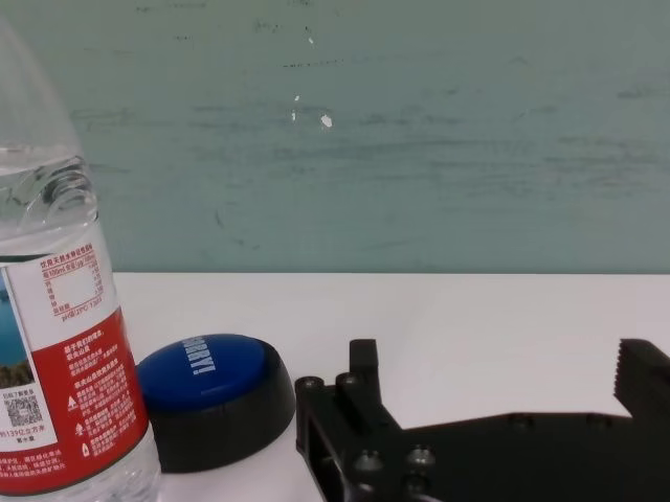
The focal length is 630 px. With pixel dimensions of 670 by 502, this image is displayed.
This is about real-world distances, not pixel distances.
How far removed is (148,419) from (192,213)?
30.0 cm

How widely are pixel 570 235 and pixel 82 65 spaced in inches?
16.03

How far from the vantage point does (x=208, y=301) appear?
491 millimetres

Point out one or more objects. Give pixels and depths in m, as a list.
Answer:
- whole button [216, 396]: 0.288 m

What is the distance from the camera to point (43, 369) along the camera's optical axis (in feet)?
0.700

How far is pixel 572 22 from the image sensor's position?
41.5 centimetres

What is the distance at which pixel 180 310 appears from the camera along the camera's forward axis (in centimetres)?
48.1

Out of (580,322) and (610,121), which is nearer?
(580,322)

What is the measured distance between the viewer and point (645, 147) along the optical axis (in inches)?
16.99

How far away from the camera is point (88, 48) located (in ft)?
1.685

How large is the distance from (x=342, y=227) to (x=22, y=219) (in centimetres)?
32.3

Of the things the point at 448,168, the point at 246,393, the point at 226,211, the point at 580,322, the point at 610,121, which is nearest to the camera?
the point at 246,393

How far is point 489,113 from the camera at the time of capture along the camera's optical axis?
449 millimetres

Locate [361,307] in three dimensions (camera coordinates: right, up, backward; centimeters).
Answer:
(1.2, -3.5, -44.9)

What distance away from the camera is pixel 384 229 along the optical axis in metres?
0.500

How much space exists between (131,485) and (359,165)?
0.992 ft

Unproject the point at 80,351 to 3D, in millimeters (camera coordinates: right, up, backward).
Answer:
(-92, -32, -221)

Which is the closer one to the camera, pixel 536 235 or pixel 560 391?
pixel 560 391
